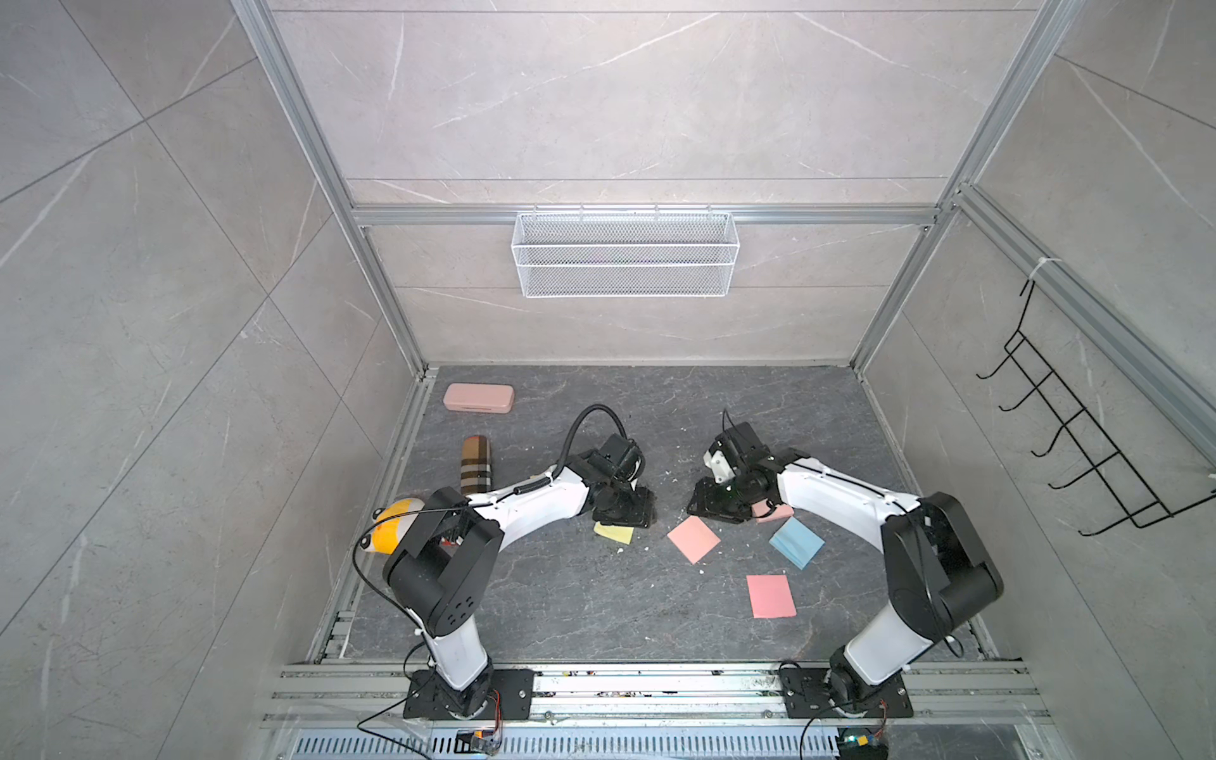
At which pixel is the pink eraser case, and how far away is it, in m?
(496, 398), 1.132 m
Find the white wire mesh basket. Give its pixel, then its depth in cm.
(657, 260), 90.2 cm
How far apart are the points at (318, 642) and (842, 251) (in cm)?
131.9
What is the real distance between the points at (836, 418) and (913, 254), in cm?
39.7
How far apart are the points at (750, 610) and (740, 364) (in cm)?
64.2
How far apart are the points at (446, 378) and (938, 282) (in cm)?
117.3
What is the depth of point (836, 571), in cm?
88.6
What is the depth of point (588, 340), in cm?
120.6
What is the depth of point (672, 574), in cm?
88.0
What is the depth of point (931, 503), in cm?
49.5
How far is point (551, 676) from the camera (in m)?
0.776
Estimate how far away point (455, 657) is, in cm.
57.9
